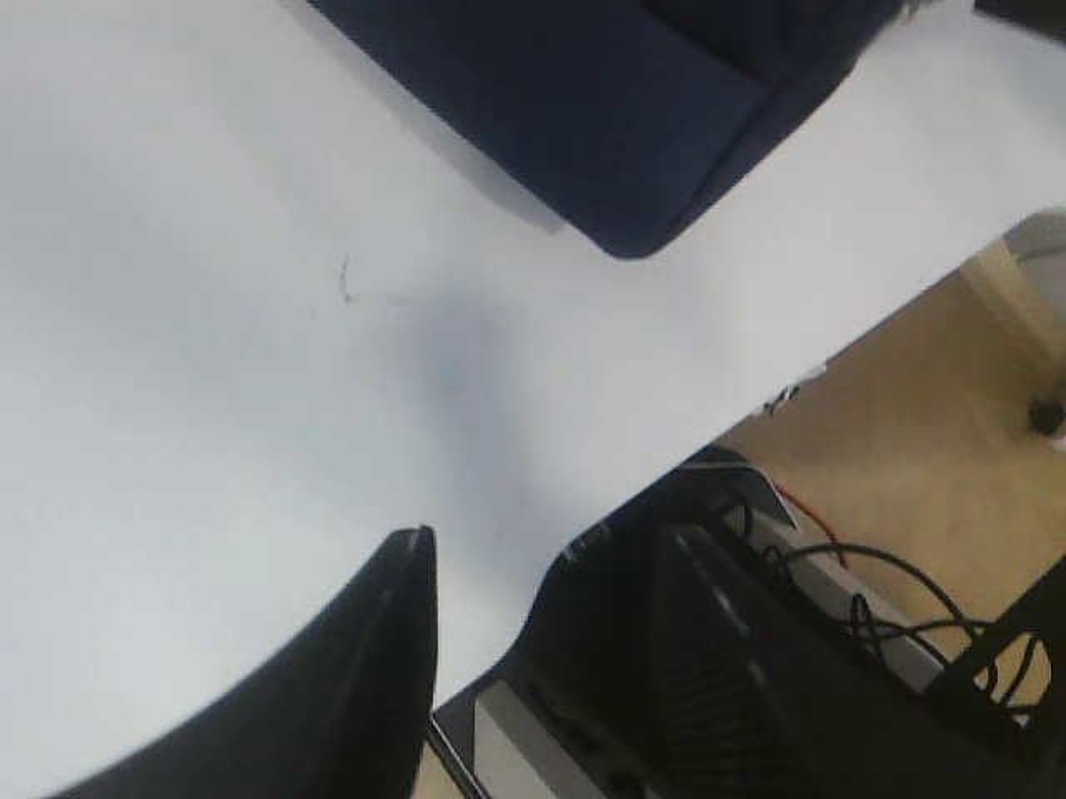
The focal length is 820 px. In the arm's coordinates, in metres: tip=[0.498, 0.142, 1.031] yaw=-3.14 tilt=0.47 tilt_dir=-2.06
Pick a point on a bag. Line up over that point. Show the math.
Bag: pixel (618, 100)
Where the gripper would land: (406, 472)
Gap right in the picture ≈ 0.051 m
Gap up in the picture ≈ 0.125 m
Picture right, in the arm's axes = (cos(yaw), sin(yaw)) = (cos(-3.14), sin(-3.14)) = (-1.000, -0.002)
Picture up, in the arm's axes = (-sin(yaw), cos(yaw)) = (0.002, -1.000)
Move = gap right × picture right + gap up × picture up = 0.051 × (-1.000, -0.002) + 0.125 × (0.002, -1.000) = (-0.051, -0.125) m
New position = tip + move = (0.498, 0.142) + (-0.051, -0.125) = (0.447, 0.017) m
Distance to move = √((-0.051)² + (-0.125)²) = 0.135 m
Already lined up (within 0.02 m)? 0.135 ≥ 0.02, so no
